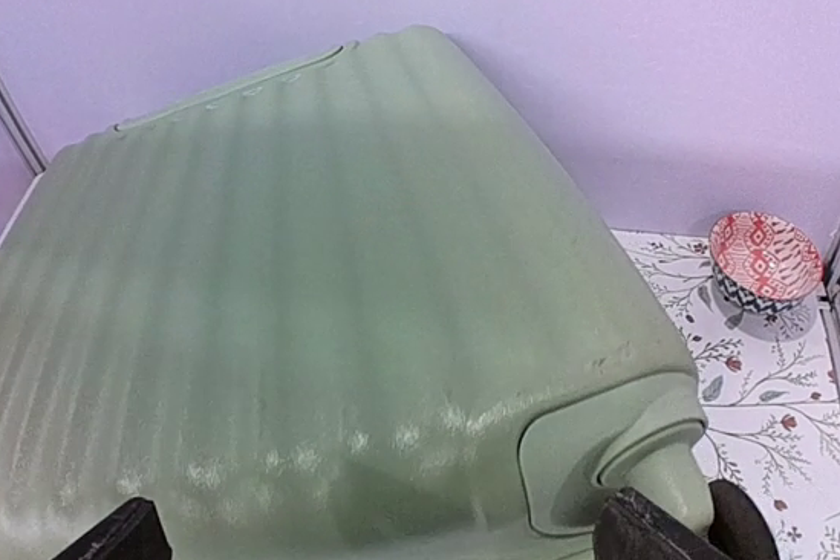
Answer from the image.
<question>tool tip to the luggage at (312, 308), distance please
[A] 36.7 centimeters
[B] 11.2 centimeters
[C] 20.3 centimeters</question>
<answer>B</answer>
